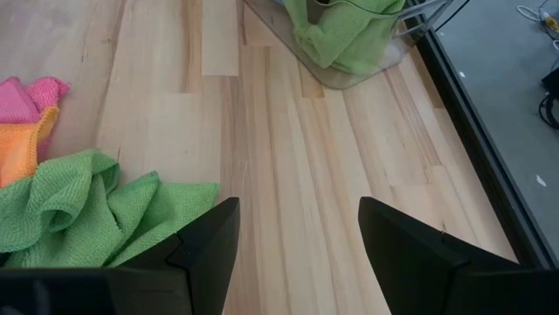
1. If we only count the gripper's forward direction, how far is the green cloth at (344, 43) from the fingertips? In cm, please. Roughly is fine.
Approx. 24cm.
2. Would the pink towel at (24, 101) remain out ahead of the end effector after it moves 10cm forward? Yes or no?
Yes.
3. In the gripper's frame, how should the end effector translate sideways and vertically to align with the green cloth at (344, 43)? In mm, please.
63mm right, then 65mm up.
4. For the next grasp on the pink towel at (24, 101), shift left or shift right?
Left.
